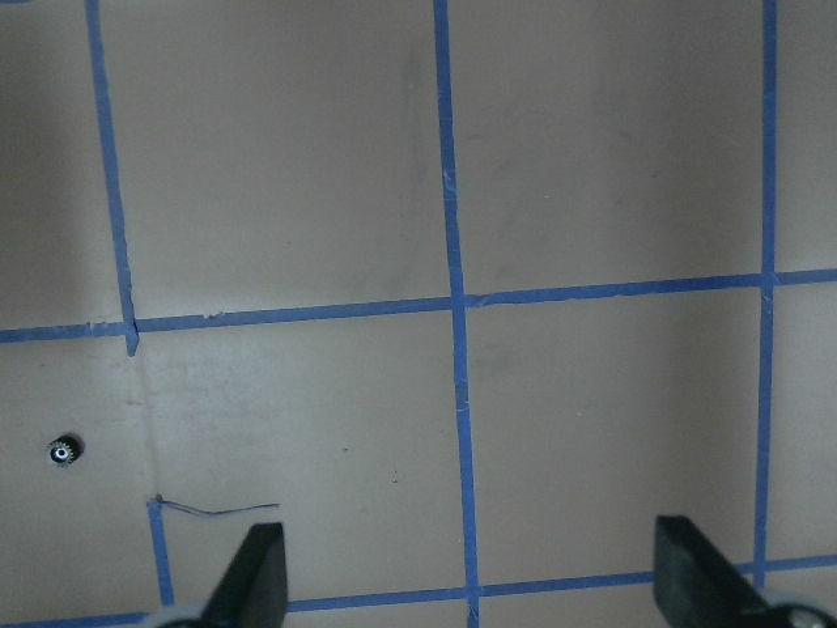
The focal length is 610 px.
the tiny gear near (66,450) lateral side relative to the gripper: Left
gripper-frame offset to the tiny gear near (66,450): 286 mm left, 81 mm down and 299 mm forward
